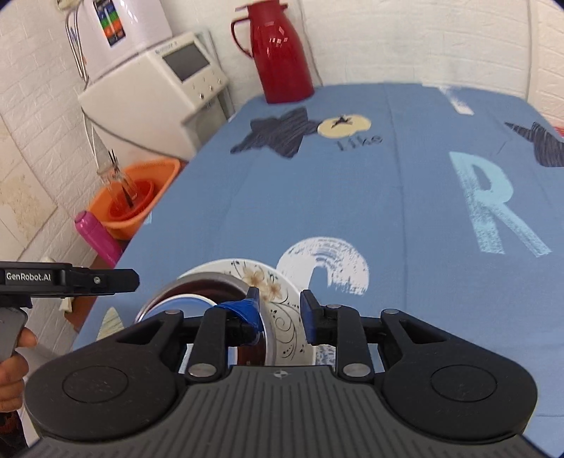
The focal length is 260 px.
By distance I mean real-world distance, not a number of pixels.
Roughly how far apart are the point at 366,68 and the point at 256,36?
314 mm

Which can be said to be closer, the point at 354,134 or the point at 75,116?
the point at 354,134

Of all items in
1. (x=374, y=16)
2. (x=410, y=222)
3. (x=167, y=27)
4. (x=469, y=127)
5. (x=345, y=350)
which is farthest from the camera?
(x=167, y=27)

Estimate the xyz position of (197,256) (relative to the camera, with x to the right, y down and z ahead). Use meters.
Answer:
(-0.113, 0.035, 0.340)

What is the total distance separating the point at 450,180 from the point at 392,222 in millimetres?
126

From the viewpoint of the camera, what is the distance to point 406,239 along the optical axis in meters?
0.276

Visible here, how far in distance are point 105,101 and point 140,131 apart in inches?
6.51

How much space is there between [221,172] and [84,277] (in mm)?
351

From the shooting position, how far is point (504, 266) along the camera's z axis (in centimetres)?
21.1

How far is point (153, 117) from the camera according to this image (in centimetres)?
63.3

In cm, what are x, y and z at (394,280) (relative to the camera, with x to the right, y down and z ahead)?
(11.5, 5.1, 24.7)

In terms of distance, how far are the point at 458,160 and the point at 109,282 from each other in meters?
0.474

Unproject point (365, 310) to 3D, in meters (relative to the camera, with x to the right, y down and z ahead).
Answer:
(0.080, 0.077, 0.235)

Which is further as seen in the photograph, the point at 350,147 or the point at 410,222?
the point at 350,147

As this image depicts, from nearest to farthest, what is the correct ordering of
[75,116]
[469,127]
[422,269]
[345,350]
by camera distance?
[345,350] → [422,269] → [469,127] → [75,116]

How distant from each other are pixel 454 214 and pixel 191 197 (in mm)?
410

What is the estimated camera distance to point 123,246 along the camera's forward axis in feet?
2.098

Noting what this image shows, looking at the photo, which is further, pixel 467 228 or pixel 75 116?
pixel 75 116

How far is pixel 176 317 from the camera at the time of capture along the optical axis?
85 mm

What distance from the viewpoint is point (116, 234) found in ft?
2.020

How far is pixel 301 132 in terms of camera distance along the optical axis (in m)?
0.500

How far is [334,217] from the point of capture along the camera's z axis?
32.6 cm

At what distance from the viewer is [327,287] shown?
26.4cm
